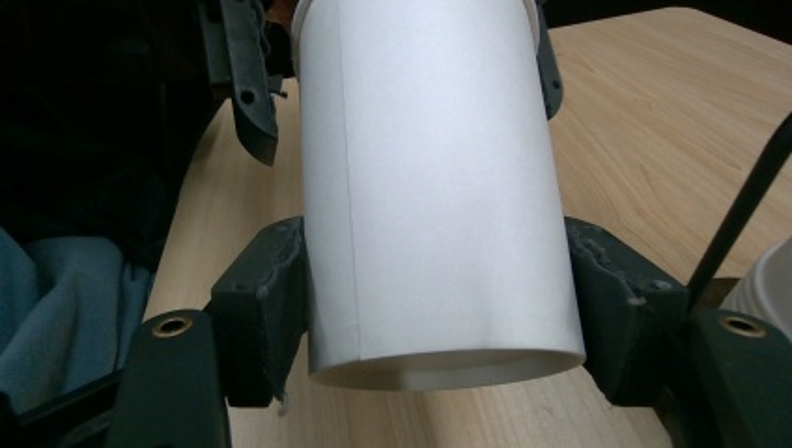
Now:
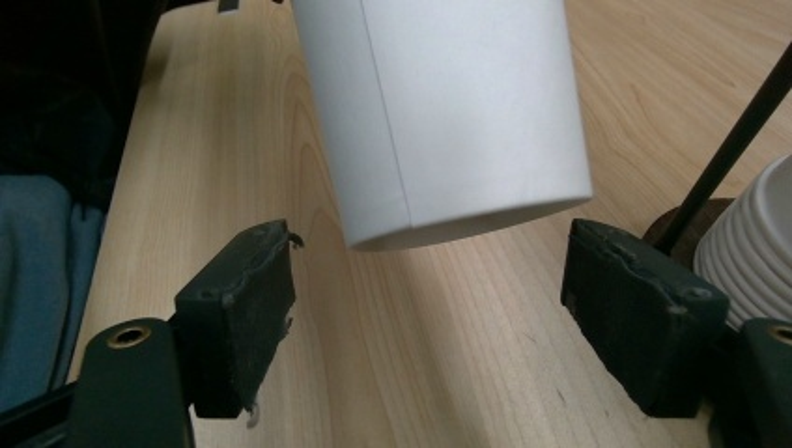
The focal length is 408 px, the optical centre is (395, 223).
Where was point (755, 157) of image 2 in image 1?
[764, 237]
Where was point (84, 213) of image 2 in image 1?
[134, 272]
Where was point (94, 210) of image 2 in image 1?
[142, 269]
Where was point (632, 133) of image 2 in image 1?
[642, 211]
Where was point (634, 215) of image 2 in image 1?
hidden
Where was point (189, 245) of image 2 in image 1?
hidden
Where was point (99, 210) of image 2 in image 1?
[147, 269]
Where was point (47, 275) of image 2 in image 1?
[101, 330]
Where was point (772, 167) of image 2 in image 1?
[769, 251]
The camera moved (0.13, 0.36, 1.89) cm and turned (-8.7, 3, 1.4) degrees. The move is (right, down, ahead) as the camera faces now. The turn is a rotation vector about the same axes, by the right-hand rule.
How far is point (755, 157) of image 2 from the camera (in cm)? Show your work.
Same point in image 1: (764, 237)
Lens distortion: small
Without the rotation = (764, 237) rotated by (8.7, -3, -1.4) degrees = (729, 167)
Parallax in x = 729 - 755 = -26 px
Pixels from centre = 729 - 395 = 334 px
Depth = (focal length · move right - pixels from centre · move ahead) / parallax = (408 · 0.13 - 334 · 1.89) / (-26) = (53.04 - 631.26) / (-26) = -578.22 / (-26) = 22.2 cm
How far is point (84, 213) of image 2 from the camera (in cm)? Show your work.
Same point in image 1: (134, 272)
Lens distortion: small
Without the rotation = (134, 272) rotated by (8.7, -3, -1.4) degrees = (106, 217)
Parallax in x = 106 - 84 = 22 px
Pixels from centre = 106 - 395 = -289 px
Depth = (focal length · move right - pixels from centre · move ahead) / parallax = (408 · 0.13 - (-289) · 1.89) / 22 = (53.04 - (-546.21)) / 22 = 599.25 / 22 = 27.2 cm
